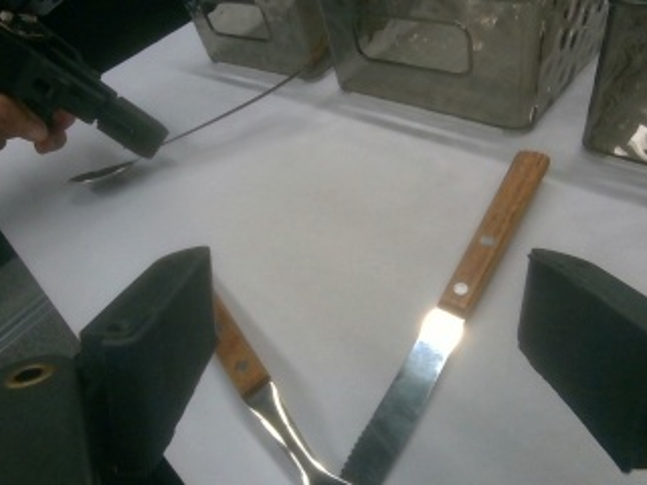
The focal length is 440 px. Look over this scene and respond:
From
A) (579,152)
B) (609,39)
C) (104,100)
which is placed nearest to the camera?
(609,39)

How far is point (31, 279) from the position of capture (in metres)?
1.323

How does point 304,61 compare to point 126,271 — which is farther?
point 304,61

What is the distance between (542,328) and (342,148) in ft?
0.699

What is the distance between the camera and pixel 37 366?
6.1 cm

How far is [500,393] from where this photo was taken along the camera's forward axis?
0.161 metres

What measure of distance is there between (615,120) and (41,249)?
345 mm

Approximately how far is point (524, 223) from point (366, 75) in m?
0.157

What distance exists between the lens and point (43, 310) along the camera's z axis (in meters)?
1.235

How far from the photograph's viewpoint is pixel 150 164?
33.0 cm

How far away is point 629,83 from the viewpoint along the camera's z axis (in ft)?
0.629

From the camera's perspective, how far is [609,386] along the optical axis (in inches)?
2.92

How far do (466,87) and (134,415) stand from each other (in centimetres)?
24.7

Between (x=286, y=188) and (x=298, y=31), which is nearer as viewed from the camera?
(x=286, y=188)

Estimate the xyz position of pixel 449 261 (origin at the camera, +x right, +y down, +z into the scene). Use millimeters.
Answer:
(59, 9, 206)

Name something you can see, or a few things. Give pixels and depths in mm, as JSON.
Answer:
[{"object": "spoon", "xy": [102, 172], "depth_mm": 327}]

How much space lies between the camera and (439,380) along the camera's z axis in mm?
170

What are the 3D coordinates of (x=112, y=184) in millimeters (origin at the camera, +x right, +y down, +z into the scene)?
(-156, -43, 325)
